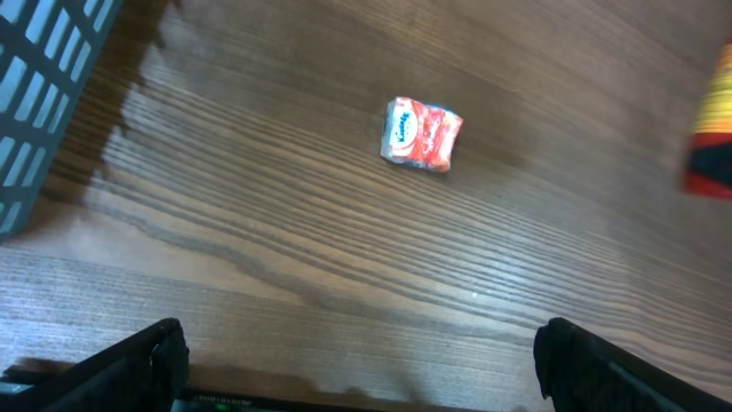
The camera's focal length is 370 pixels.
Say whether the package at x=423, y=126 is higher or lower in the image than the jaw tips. higher
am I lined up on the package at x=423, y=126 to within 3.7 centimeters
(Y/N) N
